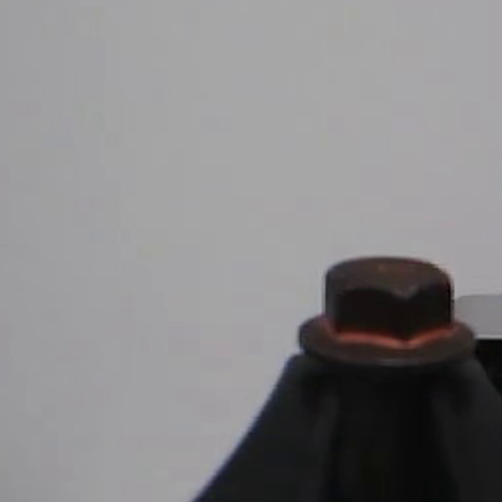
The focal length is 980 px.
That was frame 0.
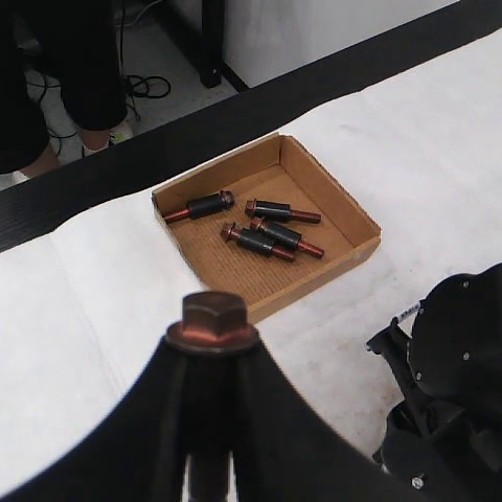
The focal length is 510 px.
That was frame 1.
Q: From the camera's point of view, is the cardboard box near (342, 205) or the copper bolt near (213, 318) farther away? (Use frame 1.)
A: The cardboard box is the more distant one.
